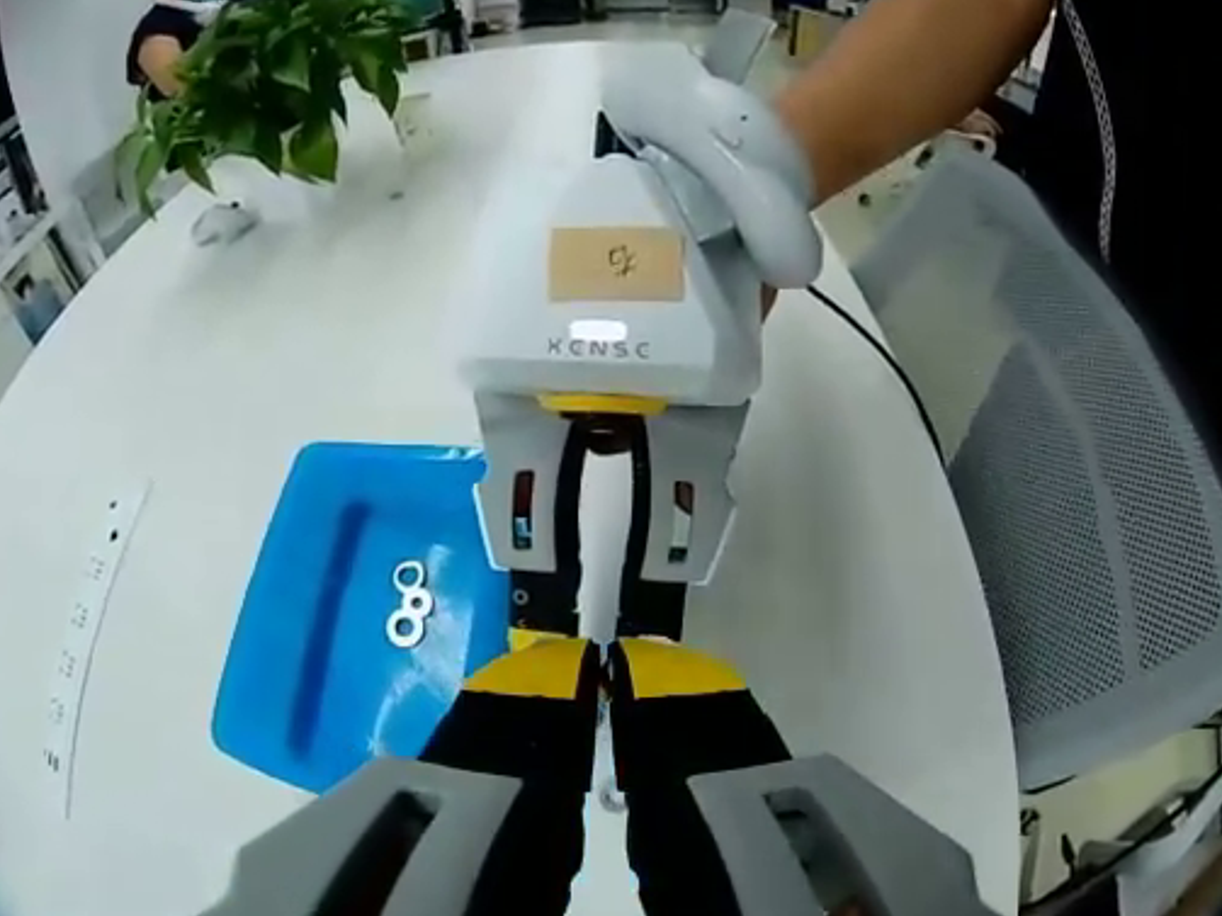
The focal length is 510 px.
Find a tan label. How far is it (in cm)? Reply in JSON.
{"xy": [593, 261], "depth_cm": 9.5}
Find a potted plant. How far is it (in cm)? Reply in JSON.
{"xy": [263, 71], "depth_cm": 33.2}
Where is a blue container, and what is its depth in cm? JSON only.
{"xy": [317, 691], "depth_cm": 20.0}
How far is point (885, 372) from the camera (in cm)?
33.5
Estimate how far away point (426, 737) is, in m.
0.190
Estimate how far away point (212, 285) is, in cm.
46.8
